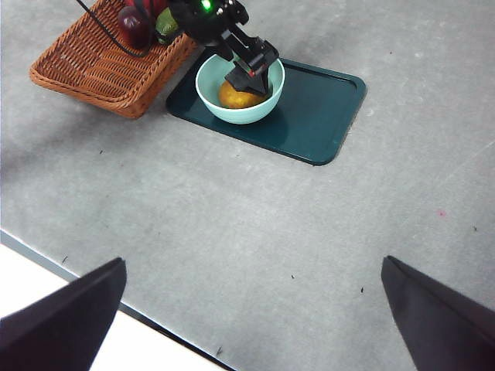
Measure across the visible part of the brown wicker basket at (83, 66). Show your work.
Real span ≈ 18.2 cm
Opposite edges: (56, 40), (166, 80)
Apparent span = √((166 - 56)² + (80 - 40)²) = 117 px
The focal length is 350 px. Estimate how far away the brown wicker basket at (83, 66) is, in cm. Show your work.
Distance from the camera = focal length · real span / apparent span = 350 · 18.2 / 117 = 54.4 cm
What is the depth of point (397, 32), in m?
0.567
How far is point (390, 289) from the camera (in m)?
0.115
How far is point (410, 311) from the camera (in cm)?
10.3
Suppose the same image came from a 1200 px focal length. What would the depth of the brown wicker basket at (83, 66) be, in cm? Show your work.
Distance from the camera = focal length · real span / apparent span = 1200 · 18.2 / 117 = 186.7 cm
